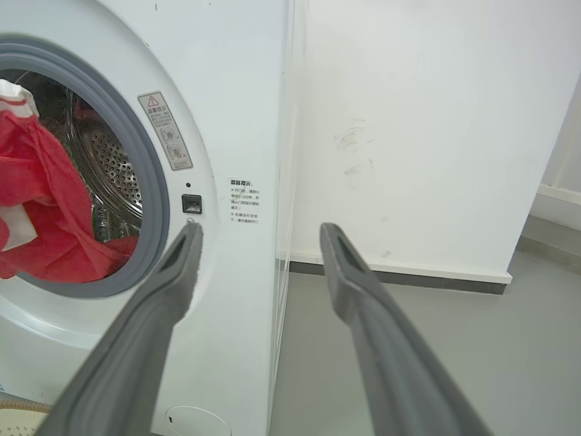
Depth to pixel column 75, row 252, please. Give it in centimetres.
32.3 cm
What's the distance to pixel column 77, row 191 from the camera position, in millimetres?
285 mm
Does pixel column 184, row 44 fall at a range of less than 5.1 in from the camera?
No
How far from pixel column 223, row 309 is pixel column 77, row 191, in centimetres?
21.5 cm
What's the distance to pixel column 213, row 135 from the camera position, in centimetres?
27.9 cm
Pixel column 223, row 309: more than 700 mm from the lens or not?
No
